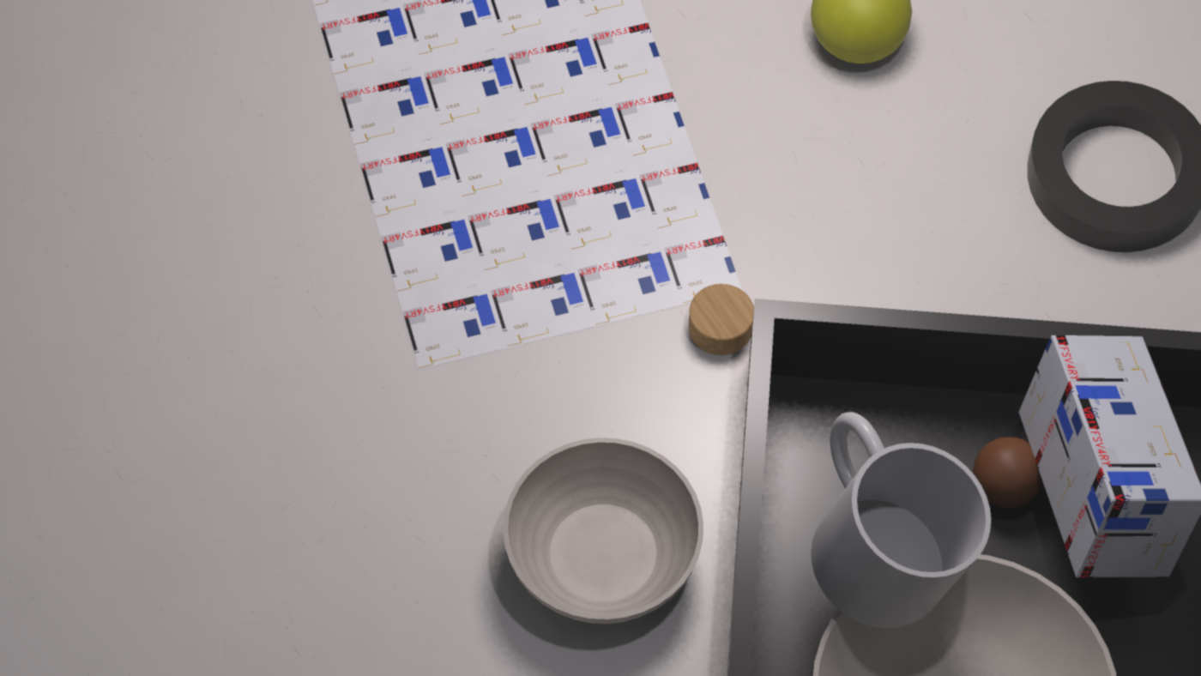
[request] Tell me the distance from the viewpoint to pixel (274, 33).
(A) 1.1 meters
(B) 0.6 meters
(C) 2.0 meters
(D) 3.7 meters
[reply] C
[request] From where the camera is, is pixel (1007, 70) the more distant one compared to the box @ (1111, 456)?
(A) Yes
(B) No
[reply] A
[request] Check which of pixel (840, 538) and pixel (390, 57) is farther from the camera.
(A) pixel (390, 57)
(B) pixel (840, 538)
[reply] A
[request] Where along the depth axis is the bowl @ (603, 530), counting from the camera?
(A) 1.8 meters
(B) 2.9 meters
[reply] A
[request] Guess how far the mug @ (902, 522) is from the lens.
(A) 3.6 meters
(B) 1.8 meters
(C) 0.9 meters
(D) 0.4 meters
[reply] B
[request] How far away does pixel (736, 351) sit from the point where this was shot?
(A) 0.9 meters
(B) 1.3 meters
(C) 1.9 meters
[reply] C
